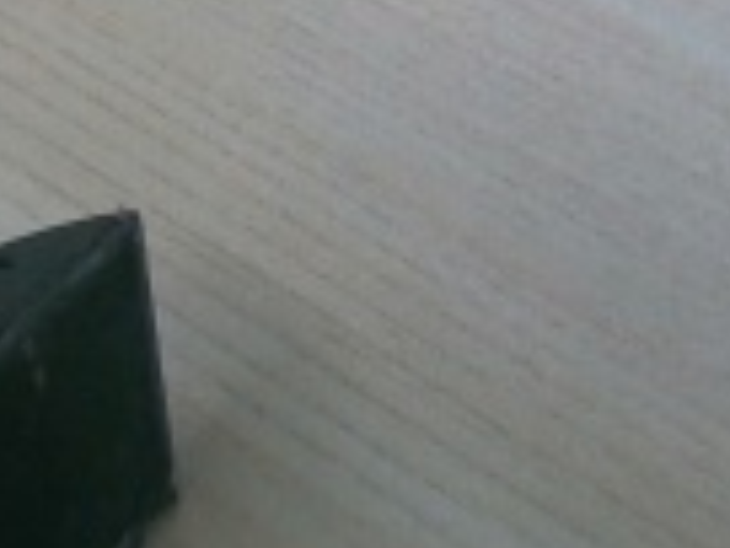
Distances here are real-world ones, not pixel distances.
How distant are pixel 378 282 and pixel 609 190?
0.093ft

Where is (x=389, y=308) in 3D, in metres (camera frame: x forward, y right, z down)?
(0.134, 0.003, 0.004)

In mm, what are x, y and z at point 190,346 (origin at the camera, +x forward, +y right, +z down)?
(137, -18, 8)

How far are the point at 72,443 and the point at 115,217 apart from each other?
0.017 meters

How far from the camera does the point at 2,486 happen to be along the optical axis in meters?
0.078

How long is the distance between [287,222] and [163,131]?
21 mm

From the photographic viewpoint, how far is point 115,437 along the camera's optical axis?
92 millimetres

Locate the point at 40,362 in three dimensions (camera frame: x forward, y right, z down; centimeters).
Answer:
(8.1, -2.0, 0.5)

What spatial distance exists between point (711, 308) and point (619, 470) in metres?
0.021

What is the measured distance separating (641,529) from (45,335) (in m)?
0.065

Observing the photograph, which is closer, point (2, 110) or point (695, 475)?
point (695, 475)

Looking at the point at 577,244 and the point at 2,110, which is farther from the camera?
the point at 2,110

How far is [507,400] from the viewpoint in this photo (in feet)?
0.416

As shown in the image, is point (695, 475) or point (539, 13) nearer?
point (695, 475)

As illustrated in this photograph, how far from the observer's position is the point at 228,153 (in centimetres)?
14.6

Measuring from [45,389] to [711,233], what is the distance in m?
0.077

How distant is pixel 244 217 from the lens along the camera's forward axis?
0.465 feet

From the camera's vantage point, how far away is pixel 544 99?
140 mm

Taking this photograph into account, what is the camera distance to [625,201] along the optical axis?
0.435ft

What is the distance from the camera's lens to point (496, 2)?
14.7 cm

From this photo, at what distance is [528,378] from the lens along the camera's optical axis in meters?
0.127
